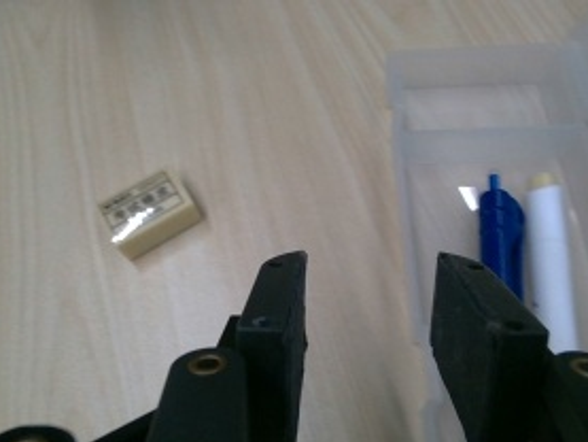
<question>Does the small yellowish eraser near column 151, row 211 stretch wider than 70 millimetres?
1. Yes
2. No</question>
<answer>2.</answer>
